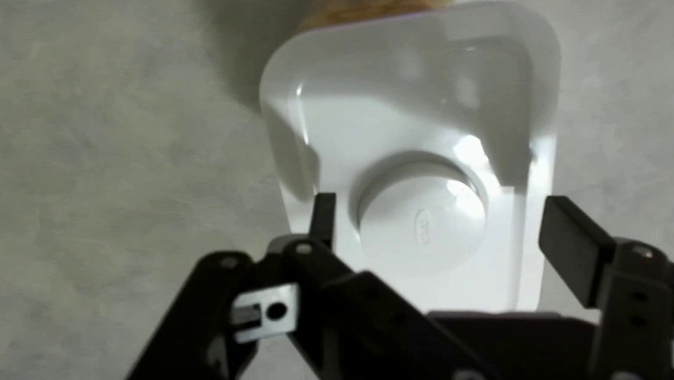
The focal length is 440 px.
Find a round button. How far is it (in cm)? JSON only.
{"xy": [421, 206], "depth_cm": 18.3}
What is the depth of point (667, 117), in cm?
35.0
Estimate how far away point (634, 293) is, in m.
0.09
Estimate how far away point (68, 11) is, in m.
0.30
